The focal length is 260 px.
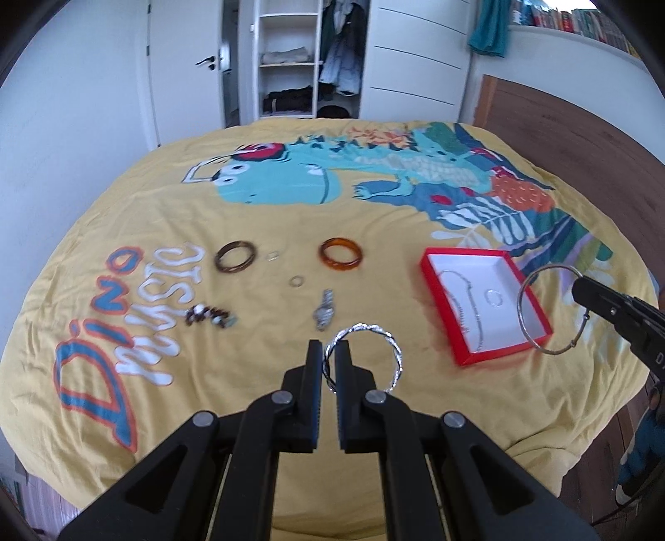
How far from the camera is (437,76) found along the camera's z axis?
3.845 feet

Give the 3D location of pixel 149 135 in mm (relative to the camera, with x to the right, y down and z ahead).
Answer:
(-1639, -1325, 1619)

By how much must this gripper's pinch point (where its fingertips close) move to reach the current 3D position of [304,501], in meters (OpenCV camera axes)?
(-0.025, 0.190, 0.058)

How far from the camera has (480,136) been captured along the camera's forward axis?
886 mm

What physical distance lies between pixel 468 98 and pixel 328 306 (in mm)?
1853

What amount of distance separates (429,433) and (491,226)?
2.107ft

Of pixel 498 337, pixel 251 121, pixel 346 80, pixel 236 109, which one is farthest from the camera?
pixel 236 109

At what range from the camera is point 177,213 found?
0.508 metres

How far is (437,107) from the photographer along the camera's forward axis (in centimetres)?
134.1

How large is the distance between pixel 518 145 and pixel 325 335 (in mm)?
1420

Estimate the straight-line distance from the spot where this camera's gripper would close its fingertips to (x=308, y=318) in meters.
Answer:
0.229

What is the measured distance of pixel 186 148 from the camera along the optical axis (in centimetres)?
87.5

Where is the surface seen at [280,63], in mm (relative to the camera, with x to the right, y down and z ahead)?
(-303, -1342, 1130)

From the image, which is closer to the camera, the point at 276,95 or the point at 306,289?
the point at 306,289

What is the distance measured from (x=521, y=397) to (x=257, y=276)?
0.455 meters

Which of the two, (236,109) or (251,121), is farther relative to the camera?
(236,109)

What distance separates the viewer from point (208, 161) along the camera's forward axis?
74.0cm

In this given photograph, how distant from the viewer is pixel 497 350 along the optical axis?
28.7cm

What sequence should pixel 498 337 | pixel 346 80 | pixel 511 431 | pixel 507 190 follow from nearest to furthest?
pixel 511 431
pixel 498 337
pixel 507 190
pixel 346 80

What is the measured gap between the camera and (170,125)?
5.118 ft

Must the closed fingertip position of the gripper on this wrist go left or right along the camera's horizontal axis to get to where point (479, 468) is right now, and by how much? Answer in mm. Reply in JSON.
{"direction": "right", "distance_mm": 42}

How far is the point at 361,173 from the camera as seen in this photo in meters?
0.679

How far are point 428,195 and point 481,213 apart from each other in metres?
0.155

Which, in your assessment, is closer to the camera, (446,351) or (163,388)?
(163,388)

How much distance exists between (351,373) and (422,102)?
1834 millimetres

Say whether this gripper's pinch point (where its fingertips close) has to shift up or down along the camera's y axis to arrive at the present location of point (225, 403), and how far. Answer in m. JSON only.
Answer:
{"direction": "down", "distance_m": 0.106}

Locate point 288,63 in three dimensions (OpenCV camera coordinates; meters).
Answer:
(-0.252, -1.343, 1.138)
